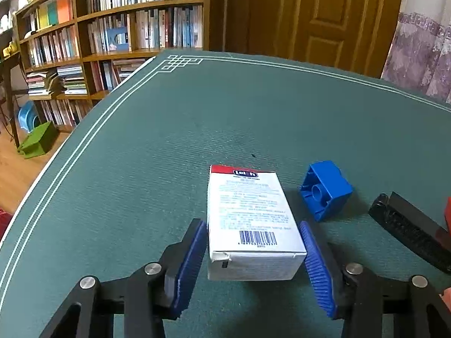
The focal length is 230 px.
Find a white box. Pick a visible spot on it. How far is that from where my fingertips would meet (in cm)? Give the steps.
Where the fingertips would meet: pixel (250, 225), depth: about 13.1 cm
White box: pixel (251, 226), depth: about 10.9 cm
Forward = object depth - fingertip depth = 10.9 - 13.1 = -2.2 cm
Right of the fingertips: about 0.0 cm
Down from the fingertips: about -0.5 cm
Distance = sqrt(forward^2 + right^2 + down^2) = sqrt((-2.2)^2 + 0.0^2 + (-0.5)^2) = 2.3 cm
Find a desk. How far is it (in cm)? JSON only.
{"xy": [164, 146], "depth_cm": 21.6}
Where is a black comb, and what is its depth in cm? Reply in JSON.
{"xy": [421, 233], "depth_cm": 13.5}
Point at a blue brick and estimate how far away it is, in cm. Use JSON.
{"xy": [325, 190], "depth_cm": 15.5}
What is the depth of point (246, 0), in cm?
92.9
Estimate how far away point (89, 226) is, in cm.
14.5
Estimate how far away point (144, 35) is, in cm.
94.8
